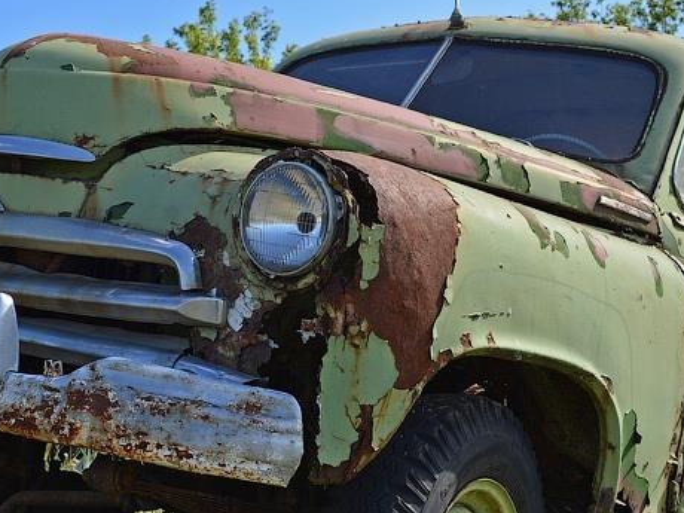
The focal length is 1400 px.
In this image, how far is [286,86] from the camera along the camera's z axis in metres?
3.42

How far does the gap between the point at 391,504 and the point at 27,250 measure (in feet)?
3.27

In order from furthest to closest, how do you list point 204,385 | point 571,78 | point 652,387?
point 571,78 > point 652,387 > point 204,385

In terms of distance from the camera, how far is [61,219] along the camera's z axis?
9.99 ft

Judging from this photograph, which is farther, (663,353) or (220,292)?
(663,353)

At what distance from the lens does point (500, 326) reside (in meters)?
3.04

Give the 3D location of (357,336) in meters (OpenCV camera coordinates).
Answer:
(0.03, 0.16, 2.75)

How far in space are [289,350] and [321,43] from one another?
2.38m

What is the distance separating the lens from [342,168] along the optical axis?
282 centimetres

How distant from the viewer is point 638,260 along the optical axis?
3692mm

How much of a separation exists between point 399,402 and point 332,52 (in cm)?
234

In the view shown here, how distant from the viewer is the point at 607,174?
397 cm

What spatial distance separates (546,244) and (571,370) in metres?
0.30

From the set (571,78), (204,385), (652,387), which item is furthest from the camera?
(571,78)

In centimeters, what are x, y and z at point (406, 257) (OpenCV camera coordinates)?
(13, 0, 280)

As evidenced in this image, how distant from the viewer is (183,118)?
3210 millimetres

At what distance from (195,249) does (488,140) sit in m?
0.99

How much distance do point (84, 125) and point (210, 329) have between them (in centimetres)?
67

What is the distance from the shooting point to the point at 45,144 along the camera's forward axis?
125 inches

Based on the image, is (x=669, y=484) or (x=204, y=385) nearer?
(x=204, y=385)

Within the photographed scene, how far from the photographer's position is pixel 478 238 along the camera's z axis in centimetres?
300

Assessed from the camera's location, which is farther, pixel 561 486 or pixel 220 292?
pixel 561 486

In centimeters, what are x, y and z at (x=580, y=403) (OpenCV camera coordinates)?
(58, 36, 353)
